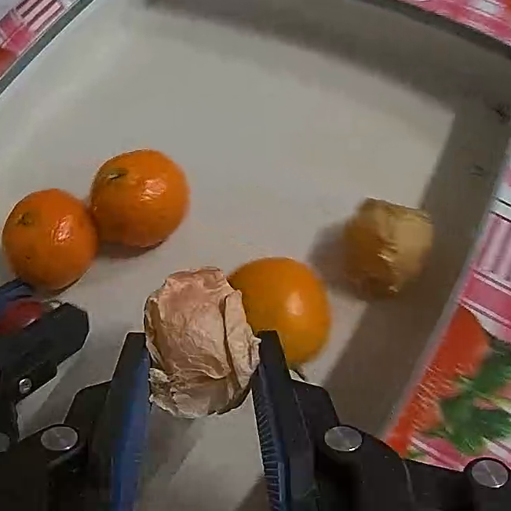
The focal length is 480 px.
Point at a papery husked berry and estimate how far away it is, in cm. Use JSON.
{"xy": [198, 353], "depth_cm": 11.0}
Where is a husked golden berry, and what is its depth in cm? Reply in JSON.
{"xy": [386, 245], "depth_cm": 14.2}
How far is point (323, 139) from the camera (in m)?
0.192
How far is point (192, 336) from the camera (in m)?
0.110
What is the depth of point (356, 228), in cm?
15.2
